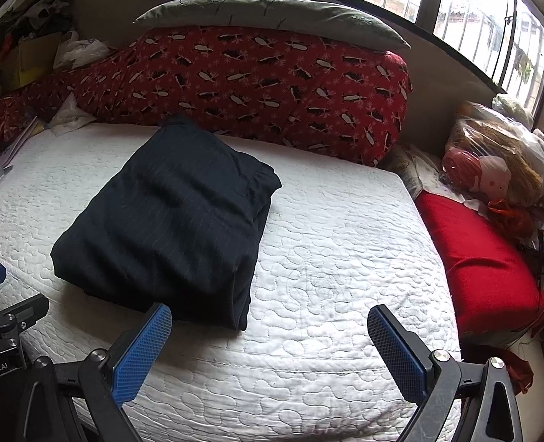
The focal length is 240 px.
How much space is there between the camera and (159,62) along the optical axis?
18.31 inches

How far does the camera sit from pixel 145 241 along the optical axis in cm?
18.0

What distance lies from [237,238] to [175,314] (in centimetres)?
8.4

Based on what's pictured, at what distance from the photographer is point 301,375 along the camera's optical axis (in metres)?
0.194

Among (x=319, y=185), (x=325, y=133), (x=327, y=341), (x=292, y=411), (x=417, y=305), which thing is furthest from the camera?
(x=325, y=133)

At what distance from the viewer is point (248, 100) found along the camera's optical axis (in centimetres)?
53.5

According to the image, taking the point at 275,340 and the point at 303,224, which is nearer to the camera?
the point at 275,340

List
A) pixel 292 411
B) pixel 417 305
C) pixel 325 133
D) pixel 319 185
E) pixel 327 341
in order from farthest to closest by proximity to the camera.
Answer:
1. pixel 325 133
2. pixel 319 185
3. pixel 417 305
4. pixel 327 341
5. pixel 292 411

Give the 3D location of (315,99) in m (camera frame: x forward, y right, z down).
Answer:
(0.520, 0.108, -0.301)

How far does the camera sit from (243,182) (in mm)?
279

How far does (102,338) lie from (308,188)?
14.82 inches

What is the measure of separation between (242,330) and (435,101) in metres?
0.996

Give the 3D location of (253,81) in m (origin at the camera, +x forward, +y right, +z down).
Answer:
(0.503, -0.044, -0.343)

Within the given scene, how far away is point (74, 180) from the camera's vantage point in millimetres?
314

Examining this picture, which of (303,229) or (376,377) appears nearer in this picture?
(376,377)

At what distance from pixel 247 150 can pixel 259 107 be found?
0.149 metres

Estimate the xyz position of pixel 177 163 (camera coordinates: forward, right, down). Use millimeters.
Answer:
(269, -116, -72)

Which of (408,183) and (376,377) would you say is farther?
(408,183)

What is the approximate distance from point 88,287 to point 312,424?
0.817 feet

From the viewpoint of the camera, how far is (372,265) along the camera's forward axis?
11.96 inches

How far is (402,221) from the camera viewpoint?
1.301 ft

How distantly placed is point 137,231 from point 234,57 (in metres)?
0.491

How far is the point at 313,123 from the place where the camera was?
56.1 cm
